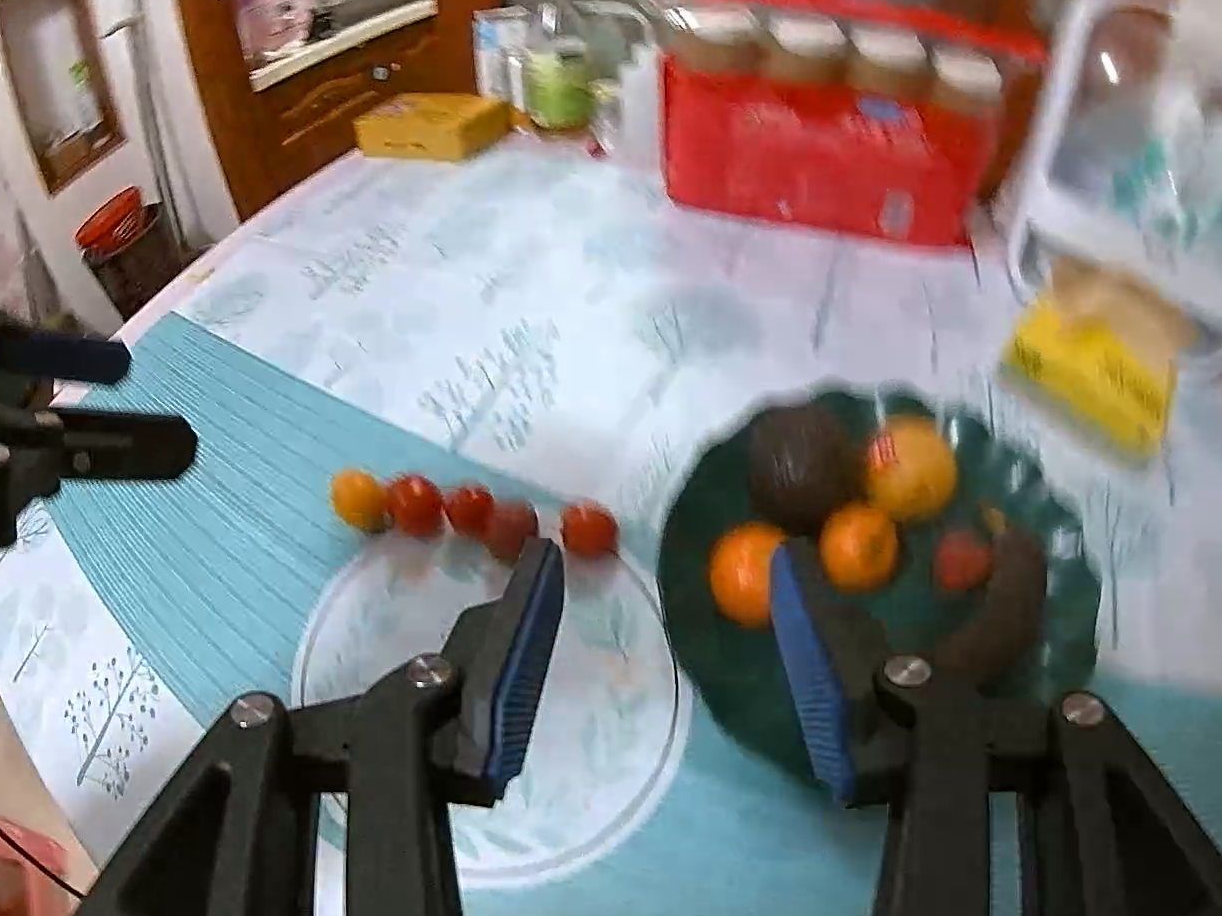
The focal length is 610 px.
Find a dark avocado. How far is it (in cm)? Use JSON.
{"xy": [804, 466], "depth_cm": 28.1}
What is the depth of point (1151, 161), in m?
0.379
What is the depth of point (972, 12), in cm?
48.4
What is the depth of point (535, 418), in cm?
36.7
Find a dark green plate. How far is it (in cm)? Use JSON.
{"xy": [738, 674], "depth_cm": 24.4}
